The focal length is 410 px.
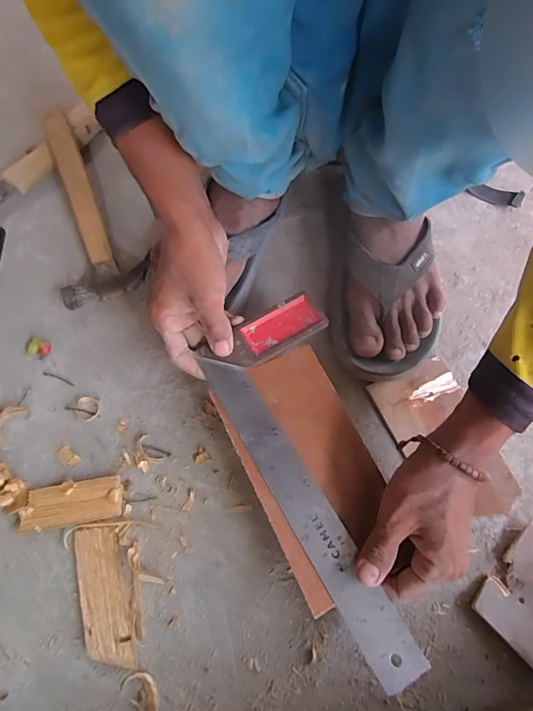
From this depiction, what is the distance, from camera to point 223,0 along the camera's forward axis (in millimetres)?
182

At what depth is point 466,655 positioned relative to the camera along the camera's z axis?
32.4cm

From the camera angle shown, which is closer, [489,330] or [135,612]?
[135,612]

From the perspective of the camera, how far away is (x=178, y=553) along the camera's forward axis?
350mm

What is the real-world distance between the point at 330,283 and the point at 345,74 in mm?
196

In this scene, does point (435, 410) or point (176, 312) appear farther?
point (435, 410)

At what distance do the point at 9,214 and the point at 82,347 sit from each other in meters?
0.20

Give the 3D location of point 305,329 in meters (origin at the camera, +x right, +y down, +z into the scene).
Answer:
(0.036, -0.024, 0.377)

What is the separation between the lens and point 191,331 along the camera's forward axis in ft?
1.24

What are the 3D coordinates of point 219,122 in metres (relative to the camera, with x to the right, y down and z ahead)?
(-0.028, -0.142, 0.248)

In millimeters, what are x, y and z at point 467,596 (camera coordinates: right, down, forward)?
(167, 200, 338)

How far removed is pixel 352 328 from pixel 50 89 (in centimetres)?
53.6

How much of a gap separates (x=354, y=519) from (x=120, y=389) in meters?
0.25

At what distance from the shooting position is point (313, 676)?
12.52 inches

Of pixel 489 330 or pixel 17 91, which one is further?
pixel 17 91

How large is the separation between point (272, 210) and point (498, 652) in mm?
448

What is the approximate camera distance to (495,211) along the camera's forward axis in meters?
0.49

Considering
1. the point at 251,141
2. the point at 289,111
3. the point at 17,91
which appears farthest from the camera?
the point at 17,91

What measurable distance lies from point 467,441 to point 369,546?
105 mm

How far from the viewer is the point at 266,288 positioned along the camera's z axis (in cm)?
44.9

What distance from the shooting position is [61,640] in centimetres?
32.4

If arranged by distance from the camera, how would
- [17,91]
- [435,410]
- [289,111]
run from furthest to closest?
[17,91]
[435,410]
[289,111]

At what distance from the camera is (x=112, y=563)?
0.34 metres
